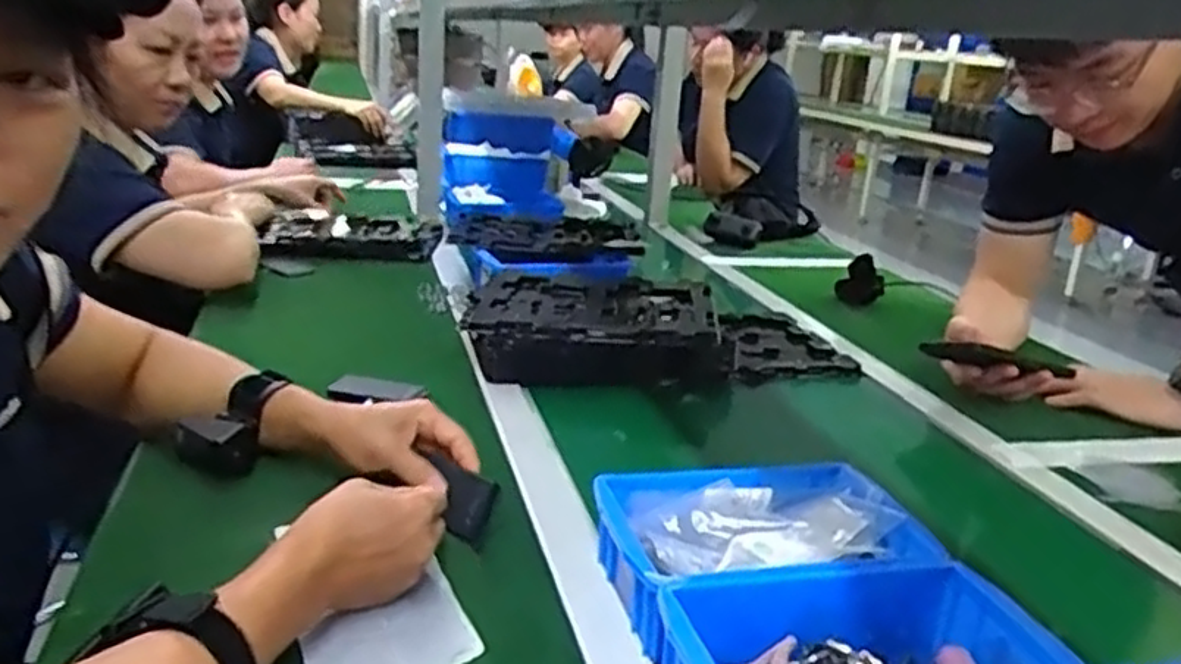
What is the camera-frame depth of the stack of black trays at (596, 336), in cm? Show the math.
Opposite edges: (460, 328), (721, 328)
Actual span across the view ≈ 30.6 cm
Span in the image = 721 − 460 = 261 px
Focal length ≈ 920 px
Distance = focal length × actual span / span in the image = 920 × 30.6 / 261 = 107.9 cm
